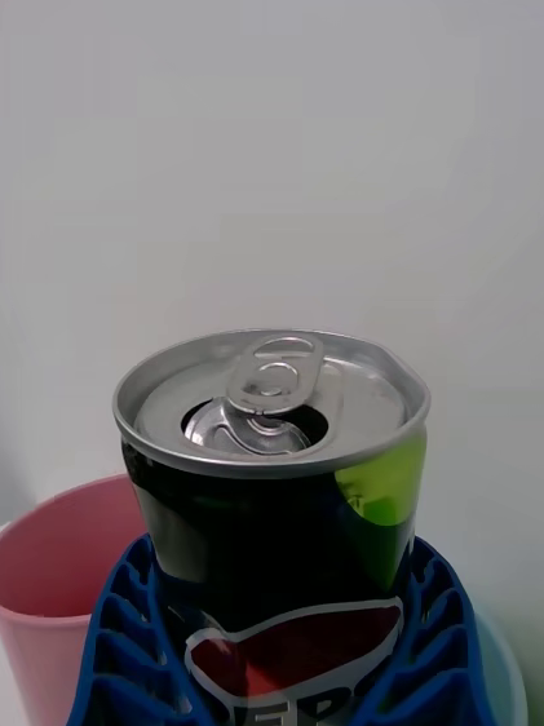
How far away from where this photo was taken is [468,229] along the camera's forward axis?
0.720 feet

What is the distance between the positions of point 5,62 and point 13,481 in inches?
23.40

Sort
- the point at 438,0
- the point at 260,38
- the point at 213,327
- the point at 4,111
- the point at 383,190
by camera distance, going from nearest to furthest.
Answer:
the point at 438,0, the point at 383,190, the point at 260,38, the point at 213,327, the point at 4,111

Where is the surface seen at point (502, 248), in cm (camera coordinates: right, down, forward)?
(9.6, -4.8, 21.2)

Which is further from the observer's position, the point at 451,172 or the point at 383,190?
the point at 383,190

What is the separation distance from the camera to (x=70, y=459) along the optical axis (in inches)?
23.92

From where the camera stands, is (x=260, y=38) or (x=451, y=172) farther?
(x=260, y=38)

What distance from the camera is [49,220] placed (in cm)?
48.5

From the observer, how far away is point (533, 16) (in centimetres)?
18.4

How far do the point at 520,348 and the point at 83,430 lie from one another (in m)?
0.474

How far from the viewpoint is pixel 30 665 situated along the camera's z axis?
278 millimetres

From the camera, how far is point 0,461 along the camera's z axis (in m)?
0.805

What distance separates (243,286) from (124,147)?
151mm

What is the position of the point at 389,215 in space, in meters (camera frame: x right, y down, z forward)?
(0.056, -0.071, 0.243)

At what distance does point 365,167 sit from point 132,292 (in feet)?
0.780

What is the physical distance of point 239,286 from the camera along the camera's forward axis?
32.8 centimetres

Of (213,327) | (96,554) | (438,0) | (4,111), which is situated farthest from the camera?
(4,111)

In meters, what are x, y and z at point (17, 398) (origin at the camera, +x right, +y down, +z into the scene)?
(-0.341, 0.048, 0.680)

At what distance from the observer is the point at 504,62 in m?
0.194

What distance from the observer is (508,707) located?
195 millimetres

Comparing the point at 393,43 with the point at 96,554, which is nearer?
the point at 393,43

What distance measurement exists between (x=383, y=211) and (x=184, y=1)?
182 millimetres

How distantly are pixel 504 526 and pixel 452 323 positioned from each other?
0.101 meters
